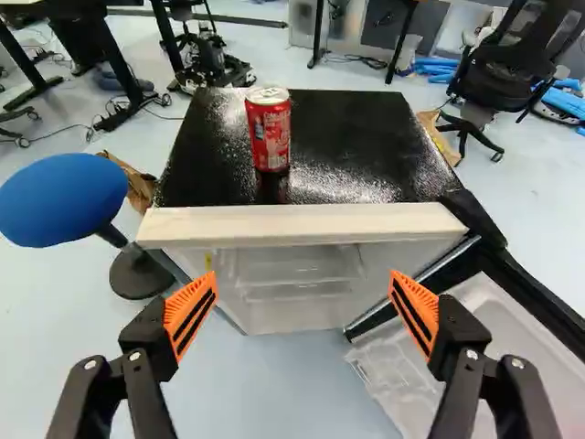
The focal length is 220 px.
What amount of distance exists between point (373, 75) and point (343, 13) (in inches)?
27.93

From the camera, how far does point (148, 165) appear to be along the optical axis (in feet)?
4.803

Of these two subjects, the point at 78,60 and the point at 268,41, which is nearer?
the point at 78,60

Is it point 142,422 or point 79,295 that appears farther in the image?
point 79,295

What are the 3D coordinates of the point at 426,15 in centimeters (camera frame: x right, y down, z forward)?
(131.1, -224.2, 220.9)

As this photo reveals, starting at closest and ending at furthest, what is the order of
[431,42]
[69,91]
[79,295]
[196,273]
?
1. [196,273]
2. [79,295]
3. [69,91]
4. [431,42]

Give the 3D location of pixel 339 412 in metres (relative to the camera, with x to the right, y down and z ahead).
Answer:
(0.144, 0.683, 0.809)

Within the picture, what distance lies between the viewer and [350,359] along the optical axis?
0.830 m

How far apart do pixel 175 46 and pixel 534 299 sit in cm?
257.9

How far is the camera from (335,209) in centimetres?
30.2

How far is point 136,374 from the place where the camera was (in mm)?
96

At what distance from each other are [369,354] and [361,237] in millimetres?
501

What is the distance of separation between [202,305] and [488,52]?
2.005 metres

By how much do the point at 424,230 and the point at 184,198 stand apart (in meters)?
0.329

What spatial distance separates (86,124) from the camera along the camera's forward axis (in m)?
1.690

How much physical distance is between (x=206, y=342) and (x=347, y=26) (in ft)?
10.529

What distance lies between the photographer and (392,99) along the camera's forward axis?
0.494m

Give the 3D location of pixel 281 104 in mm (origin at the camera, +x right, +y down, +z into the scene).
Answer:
(-23, -152, 266)

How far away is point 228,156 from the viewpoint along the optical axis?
350 mm

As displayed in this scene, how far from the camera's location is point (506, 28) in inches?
45.43

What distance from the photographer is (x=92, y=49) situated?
2.220 metres

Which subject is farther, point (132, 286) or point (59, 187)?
point (132, 286)

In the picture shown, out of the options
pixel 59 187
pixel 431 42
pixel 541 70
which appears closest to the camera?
pixel 59 187
